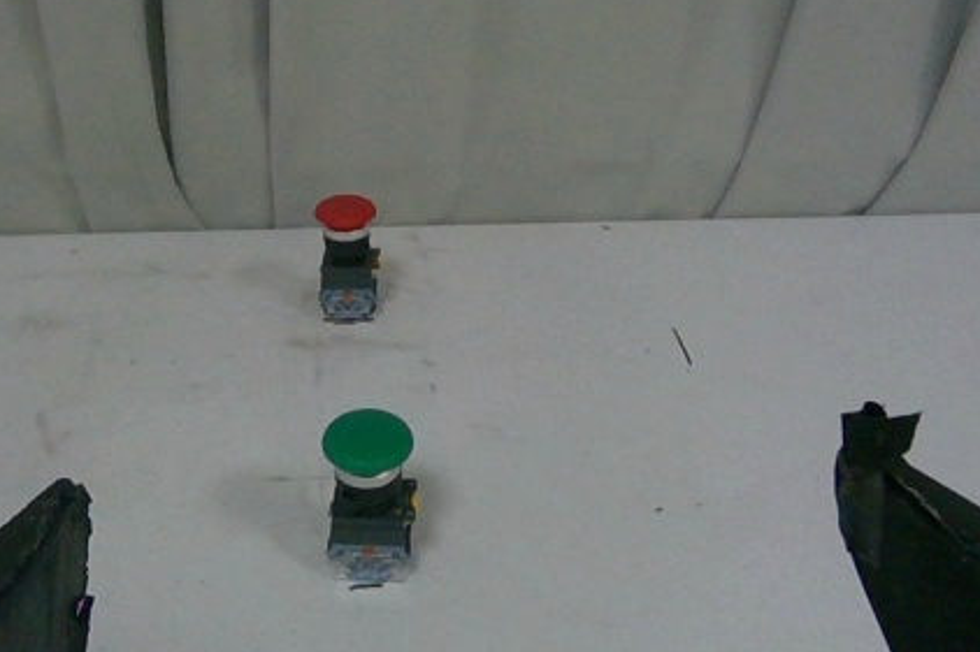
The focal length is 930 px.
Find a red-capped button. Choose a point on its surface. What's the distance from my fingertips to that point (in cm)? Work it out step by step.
Where the fingertips would meet: at (427, 483), depth ≈ 10.0 cm
Red-capped button: at (340, 212), depth ≈ 56.8 cm
Ahead = object depth − fingertip depth = 56.8 − 10.0 = 46.8 cm
Right of the fingertips ≈ -1.7 cm
Down from the fingertips ≈ -6.1 cm
Straight-line distance = √(ahead² + right² + down²) = √(46.8² + (-1.7)² + (-6.1)²) = 47.2 cm
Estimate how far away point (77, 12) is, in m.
0.59
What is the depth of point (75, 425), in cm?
51.6
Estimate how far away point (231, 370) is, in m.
0.56
